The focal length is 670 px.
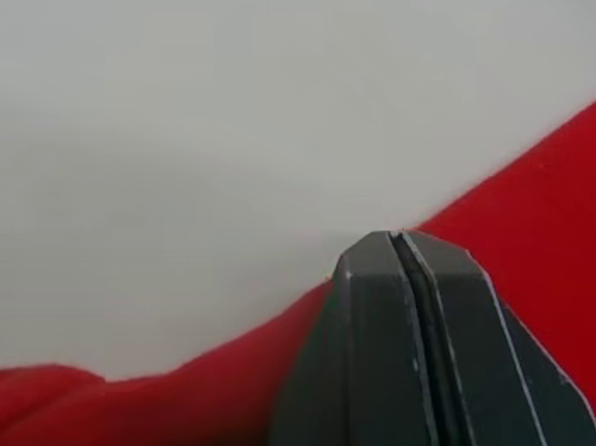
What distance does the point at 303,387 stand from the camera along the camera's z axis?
0.07 m

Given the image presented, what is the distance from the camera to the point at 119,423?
7.2 centimetres

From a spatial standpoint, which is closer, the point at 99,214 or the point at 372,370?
the point at 372,370

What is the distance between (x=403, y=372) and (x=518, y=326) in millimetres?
15

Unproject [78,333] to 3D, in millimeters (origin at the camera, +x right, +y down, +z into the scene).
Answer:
(-29, 15, 90)

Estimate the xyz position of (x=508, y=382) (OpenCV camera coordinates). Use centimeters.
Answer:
(1.9, 1.5, 6.1)

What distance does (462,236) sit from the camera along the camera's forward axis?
11.3cm

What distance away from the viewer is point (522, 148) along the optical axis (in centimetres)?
12.9

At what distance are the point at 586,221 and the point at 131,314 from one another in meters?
0.08

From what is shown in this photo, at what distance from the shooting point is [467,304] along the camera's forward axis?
69 mm

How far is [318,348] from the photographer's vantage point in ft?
0.23

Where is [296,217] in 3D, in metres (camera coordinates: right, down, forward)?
(0.000, -0.001, 0.113)

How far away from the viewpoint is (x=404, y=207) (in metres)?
0.12

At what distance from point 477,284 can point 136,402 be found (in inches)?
1.55

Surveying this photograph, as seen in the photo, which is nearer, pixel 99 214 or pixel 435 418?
pixel 435 418

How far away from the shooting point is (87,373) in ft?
0.28

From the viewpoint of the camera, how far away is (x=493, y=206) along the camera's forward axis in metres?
0.12

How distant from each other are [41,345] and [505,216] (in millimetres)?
77
